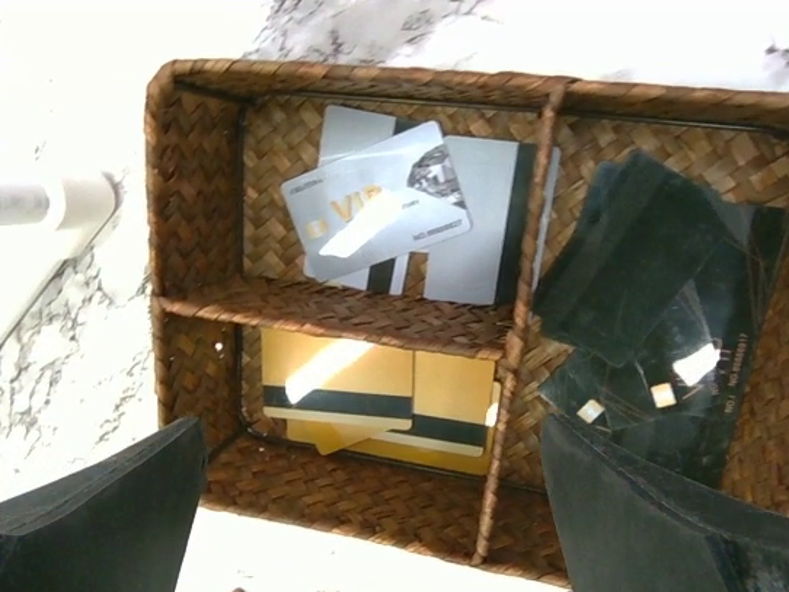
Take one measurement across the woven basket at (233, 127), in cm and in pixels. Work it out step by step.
Real size ≈ 18.9 cm
Edges: (482, 567), (508, 74)
Size in pixels = sqrt((508 - 482)^2 + (567 - 74)^2) = 494 px
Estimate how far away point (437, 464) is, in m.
0.313
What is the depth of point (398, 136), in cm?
26.9
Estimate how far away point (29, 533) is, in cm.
7.6
